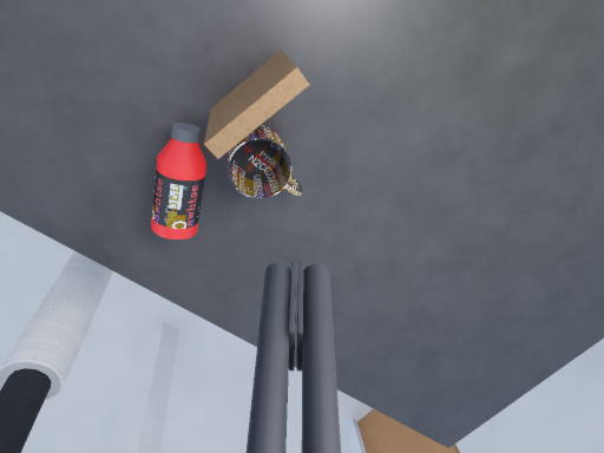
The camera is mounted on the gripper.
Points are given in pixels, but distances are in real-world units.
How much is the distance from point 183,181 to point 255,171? About 9.7 cm
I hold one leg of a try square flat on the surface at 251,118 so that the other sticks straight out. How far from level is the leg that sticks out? About 90°
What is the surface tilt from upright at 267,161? About 90°
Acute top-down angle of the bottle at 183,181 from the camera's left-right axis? About 76°
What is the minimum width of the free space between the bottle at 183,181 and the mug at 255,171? About 2.7 cm
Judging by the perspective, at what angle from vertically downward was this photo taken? About 30°
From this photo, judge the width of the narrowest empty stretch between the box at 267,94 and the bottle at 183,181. About 2.0 cm
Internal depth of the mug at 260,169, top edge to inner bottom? About 6.3 cm
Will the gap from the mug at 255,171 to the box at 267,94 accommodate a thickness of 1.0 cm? Yep
